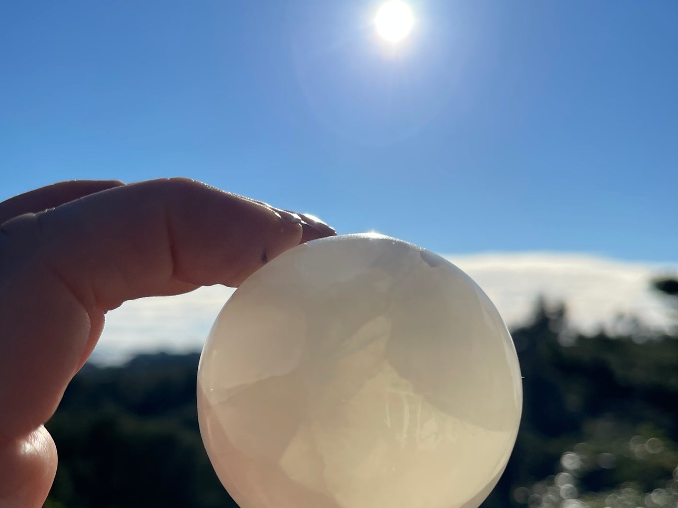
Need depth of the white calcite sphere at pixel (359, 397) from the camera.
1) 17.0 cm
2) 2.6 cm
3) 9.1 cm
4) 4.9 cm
1
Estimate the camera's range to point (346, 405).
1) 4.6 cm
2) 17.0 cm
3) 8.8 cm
2
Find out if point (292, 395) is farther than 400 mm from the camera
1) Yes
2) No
2
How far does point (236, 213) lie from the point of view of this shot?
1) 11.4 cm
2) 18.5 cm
2
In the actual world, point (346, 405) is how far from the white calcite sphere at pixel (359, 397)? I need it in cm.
0.3 cm
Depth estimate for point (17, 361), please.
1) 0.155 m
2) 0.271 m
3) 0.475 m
1
